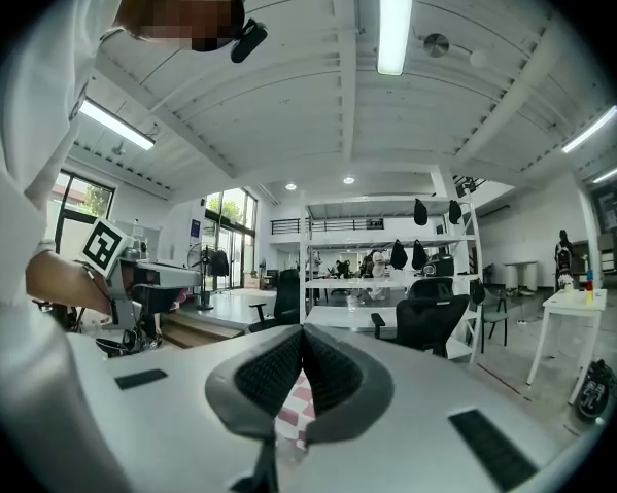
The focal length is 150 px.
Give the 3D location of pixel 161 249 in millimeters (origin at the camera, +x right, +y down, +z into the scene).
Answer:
(-3124, 51, 2540)

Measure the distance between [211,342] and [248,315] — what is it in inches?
35.86

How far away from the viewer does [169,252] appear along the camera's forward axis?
2.732 metres

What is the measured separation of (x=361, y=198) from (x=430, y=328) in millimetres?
1247

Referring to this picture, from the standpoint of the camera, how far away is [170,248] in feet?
9.075

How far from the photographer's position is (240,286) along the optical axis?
5.838 m

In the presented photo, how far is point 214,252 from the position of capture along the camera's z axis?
4.009 m

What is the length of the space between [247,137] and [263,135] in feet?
0.685

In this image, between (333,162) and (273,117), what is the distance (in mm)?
1004

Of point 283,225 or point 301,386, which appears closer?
point 301,386

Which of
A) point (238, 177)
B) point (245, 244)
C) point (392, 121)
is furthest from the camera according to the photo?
point (245, 244)

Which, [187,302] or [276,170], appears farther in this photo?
[187,302]

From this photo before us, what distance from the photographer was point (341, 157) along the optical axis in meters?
2.054

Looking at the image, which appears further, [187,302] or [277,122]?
[187,302]

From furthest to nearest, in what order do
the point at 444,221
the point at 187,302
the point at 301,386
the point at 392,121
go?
the point at 187,302 > the point at 444,221 > the point at 392,121 > the point at 301,386

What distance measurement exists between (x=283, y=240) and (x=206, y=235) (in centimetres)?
316.8

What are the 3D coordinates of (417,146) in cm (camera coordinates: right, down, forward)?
(159.7, -146.3, 178.2)

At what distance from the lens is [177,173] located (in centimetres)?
215.2

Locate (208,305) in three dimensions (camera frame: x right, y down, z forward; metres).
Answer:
(-2.225, 1.307, 2.968)

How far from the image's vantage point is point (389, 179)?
5717mm

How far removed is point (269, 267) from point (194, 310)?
4.318 metres

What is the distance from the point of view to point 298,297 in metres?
1.895

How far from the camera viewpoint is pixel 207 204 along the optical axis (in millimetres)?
4188
